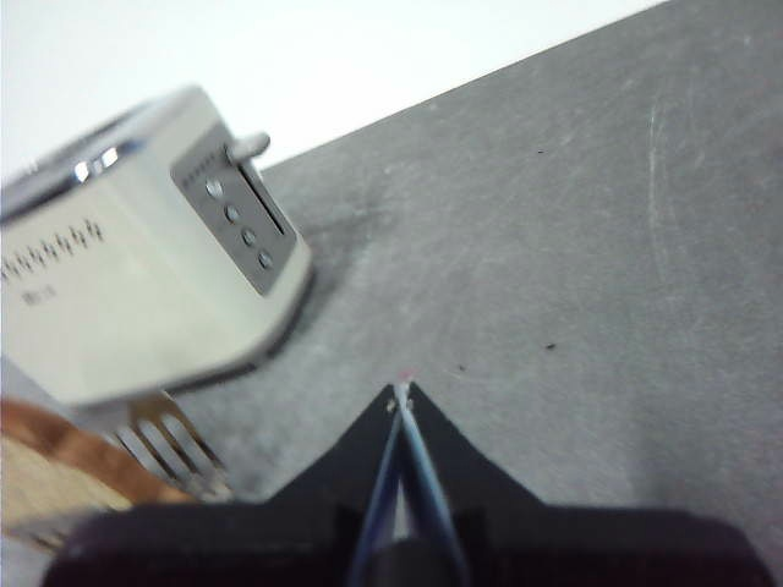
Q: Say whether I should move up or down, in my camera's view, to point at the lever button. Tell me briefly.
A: Up in the wrist-cam view.
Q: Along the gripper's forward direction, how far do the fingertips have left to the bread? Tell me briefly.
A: About 10.5 cm, forward only.
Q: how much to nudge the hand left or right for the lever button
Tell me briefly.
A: It's 10.5 cm to the left.
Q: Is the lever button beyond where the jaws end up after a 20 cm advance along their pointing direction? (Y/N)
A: Y
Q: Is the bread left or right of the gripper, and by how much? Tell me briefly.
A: 16.4 cm to the left, more or less.
